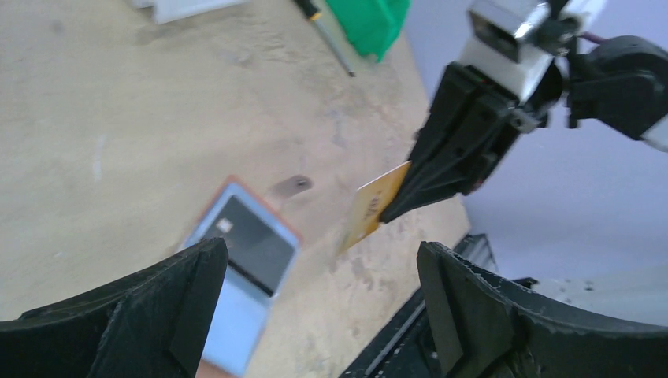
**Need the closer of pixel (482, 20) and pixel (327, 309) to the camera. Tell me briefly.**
Looks like pixel (482, 20).

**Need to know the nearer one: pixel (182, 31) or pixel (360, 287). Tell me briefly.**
Pixel (182, 31), I think.

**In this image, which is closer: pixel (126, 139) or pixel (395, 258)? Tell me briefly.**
Closer: pixel (126, 139)

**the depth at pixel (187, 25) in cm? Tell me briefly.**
I'd say 32.2 cm.

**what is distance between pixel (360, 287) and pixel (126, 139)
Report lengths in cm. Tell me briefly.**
approx 29.7 cm

